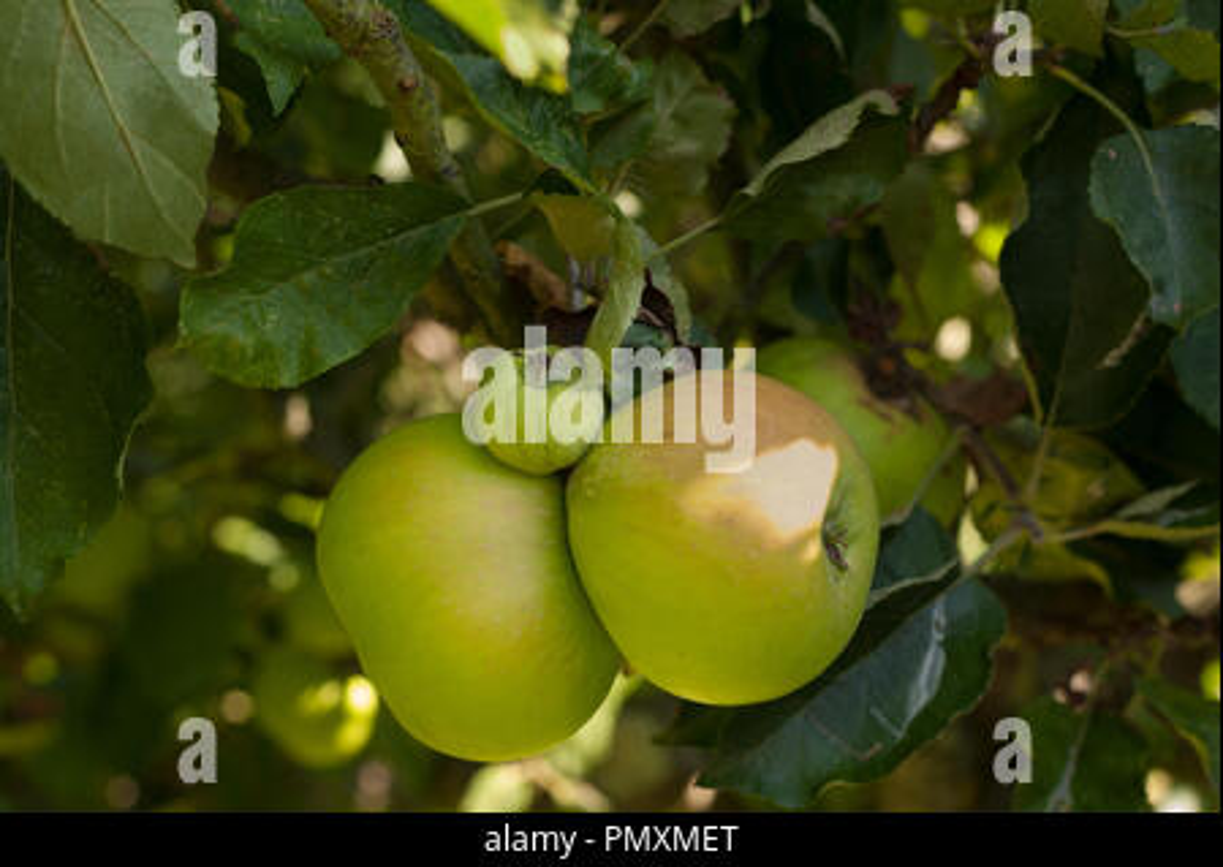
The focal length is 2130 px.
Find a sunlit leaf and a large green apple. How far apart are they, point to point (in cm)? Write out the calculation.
Sunlit leaf: pixel (316, 281), depth ≈ 50.2 cm
Large green apple: pixel (463, 596), depth ≈ 48.2 cm
Gap in the image plane ≈ 8.1 cm
Depth gap = 50.2 - 48.2 = 2.0 cm
Total distance = √(gap in the image plane² + depth gap²) = √(8.1² + 2.0²) = 8.3 cm
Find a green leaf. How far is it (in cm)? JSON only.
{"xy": [865, 683], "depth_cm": 56.0}
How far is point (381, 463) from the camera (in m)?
0.50
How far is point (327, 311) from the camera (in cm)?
50.2
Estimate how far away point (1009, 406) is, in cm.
64.5
